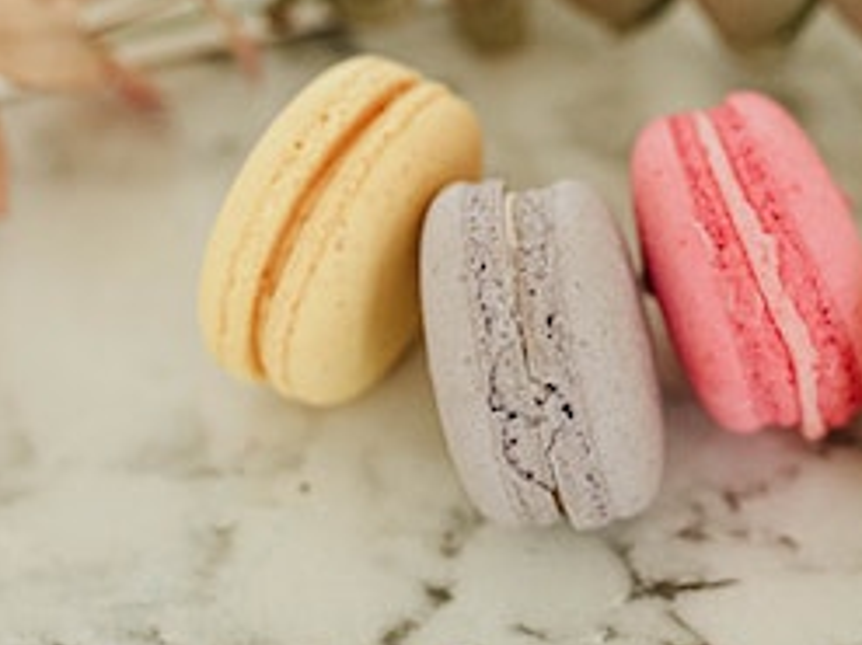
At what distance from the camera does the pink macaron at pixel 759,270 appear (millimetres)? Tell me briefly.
The pink macaron at pixel 759,270 is at a depth of 415 millimetres.

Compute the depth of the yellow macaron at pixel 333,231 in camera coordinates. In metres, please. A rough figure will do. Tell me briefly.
In this image, the depth of the yellow macaron at pixel 333,231 is roughly 0.42 metres.

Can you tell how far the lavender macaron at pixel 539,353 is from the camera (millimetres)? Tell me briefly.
The camera sees the lavender macaron at pixel 539,353 at a depth of 405 millimetres.

